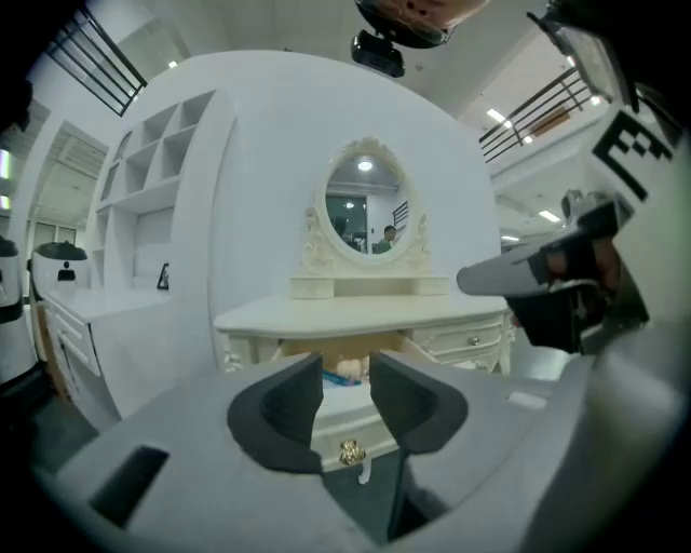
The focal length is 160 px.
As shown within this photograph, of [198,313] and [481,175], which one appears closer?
[198,313]

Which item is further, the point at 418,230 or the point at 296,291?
the point at 418,230

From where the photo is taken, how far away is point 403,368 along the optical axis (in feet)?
0.234

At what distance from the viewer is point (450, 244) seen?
0.765 meters

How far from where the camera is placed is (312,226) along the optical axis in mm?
673

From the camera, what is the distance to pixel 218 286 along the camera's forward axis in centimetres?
65.2

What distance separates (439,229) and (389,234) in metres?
0.285

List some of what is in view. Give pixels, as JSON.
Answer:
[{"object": "oval mirror", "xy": [366, 206]}]

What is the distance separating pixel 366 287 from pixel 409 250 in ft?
0.935

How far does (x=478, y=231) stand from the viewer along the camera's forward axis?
2.629ft

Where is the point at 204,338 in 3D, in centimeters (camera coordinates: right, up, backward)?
(-69.2, -30.5, -61.8)

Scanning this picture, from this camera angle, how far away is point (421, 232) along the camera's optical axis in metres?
0.727

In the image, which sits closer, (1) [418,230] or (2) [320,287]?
(2) [320,287]

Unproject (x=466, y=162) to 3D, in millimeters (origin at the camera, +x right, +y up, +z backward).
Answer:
(793, 751, -797)

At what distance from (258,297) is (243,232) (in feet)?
1.000

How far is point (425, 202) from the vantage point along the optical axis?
29.26 inches

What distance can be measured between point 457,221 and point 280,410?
1024mm

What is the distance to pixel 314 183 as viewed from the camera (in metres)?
0.684
